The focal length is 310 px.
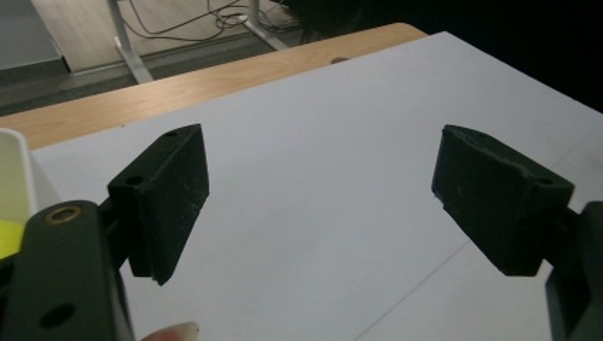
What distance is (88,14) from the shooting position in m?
1.897

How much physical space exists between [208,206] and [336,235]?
0.385 ft

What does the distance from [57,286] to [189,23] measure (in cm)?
228.8

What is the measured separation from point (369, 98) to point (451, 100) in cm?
12.7

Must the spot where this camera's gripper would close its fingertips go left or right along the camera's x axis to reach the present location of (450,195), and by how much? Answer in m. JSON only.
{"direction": "right", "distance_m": 0.043}

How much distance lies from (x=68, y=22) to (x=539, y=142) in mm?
2347

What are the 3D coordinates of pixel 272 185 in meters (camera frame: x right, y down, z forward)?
(-0.028, 0.014, 0.302)

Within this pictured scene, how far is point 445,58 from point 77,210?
59.0 cm

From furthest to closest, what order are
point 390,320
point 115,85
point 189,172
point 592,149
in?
point 115,85 > point 592,149 > point 390,320 > point 189,172

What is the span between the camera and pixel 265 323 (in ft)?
0.717

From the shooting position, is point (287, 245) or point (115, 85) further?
point (115, 85)

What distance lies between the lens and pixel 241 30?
2.018 m

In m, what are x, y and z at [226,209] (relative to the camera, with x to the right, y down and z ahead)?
(-0.067, 0.035, 0.278)

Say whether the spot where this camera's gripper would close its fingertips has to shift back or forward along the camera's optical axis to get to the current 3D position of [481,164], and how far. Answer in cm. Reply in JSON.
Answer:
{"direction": "back", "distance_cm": 2.3}

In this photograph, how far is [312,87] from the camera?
425 mm

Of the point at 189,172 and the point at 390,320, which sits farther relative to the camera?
the point at 390,320

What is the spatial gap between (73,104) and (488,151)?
1.484 ft

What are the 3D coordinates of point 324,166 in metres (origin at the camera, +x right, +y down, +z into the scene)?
(0.025, -0.004, 0.326)

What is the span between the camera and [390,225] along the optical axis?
0.286 metres

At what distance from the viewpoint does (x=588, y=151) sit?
402 millimetres

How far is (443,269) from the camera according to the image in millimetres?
262

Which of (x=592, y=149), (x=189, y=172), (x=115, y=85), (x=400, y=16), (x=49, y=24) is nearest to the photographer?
(x=189, y=172)

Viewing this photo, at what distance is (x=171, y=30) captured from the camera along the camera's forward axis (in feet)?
6.250

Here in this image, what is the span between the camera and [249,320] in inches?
8.59

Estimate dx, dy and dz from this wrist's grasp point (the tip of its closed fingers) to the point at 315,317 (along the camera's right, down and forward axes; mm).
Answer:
(5, 112, 117)

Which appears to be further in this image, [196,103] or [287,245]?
[196,103]

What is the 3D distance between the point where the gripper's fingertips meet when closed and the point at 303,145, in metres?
0.238
